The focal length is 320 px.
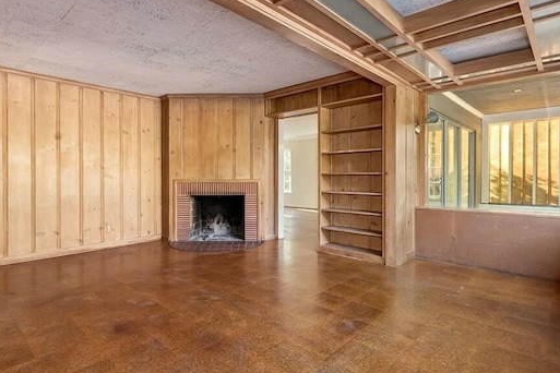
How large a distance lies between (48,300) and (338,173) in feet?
12.0

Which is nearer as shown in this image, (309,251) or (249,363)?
(249,363)

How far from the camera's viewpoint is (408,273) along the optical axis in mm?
3805

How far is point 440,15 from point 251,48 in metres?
1.71

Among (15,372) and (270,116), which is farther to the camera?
(270,116)

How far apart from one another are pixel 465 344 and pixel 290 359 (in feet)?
3.88

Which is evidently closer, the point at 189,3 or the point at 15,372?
the point at 15,372

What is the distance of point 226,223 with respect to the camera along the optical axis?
5773 millimetres

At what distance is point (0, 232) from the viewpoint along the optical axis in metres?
3.79

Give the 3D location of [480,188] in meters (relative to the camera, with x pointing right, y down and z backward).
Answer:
(3.37, 0.02, -5.72)

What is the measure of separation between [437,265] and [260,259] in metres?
2.21

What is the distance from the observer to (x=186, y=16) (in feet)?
8.58

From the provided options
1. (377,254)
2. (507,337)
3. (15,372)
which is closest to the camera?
(15,372)

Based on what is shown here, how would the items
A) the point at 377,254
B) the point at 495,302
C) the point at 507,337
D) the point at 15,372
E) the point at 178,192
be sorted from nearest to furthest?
1. the point at 15,372
2. the point at 507,337
3. the point at 495,302
4. the point at 377,254
5. the point at 178,192

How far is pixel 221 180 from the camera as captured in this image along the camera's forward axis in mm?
5357

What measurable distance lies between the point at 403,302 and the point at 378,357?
101 centimetres

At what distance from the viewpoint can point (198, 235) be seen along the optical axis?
220 inches

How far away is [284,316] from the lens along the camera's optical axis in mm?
2548

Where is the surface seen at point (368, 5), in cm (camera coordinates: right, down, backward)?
(60, -125, -227)

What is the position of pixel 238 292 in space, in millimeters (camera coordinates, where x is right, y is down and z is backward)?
(-400, 1005, -3034)

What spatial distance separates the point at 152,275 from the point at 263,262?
137cm

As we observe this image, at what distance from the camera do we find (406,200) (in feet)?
14.1

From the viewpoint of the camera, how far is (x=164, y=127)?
540 centimetres
